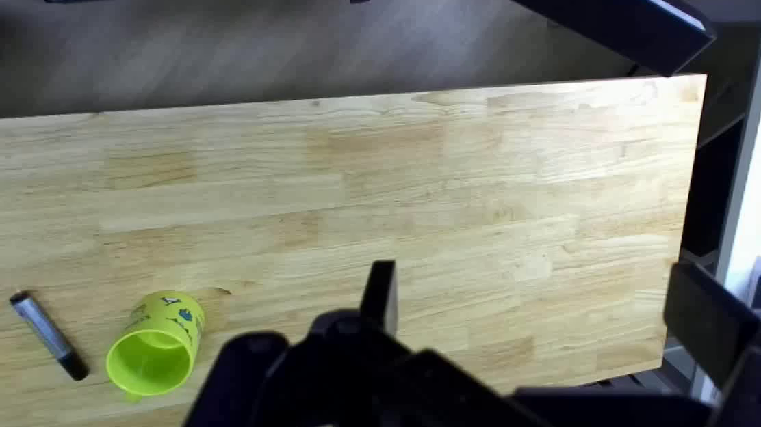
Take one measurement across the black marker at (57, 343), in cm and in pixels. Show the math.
Actual size ≈ 12.9 cm
Endpoints: (16, 293), (85, 377)
Apparent size = √((85 - 16)² + (377 - 293)²) = 109 px
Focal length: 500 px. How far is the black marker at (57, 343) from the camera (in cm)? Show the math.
Depth = focal length · actual size / apparent size = 500 · 12.9 / 109 = 59.2 cm
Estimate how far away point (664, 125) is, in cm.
74.9
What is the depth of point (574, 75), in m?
1.533
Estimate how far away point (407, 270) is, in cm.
71.3
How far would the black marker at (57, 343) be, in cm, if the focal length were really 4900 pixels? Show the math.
Depth = focal length · actual size / apparent size = 4900 · 12.9 / 109 = 579.9 cm
